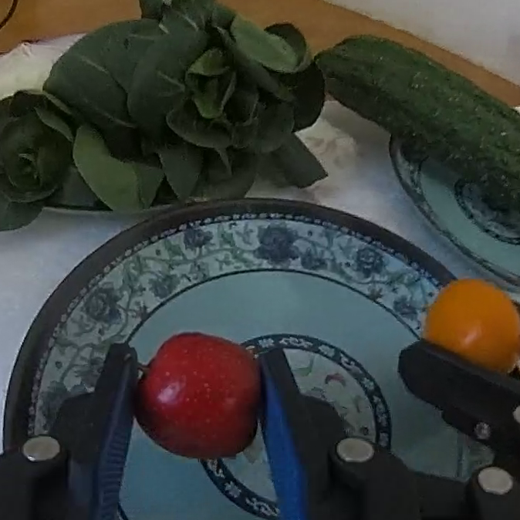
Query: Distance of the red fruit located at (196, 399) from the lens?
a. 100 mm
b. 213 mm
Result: a. 100 mm
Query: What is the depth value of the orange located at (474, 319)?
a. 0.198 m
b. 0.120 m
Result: b. 0.120 m
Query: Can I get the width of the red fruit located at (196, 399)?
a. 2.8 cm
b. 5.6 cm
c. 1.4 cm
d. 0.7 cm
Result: a. 2.8 cm
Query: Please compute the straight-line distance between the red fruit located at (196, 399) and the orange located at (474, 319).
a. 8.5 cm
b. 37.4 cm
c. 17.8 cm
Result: a. 8.5 cm
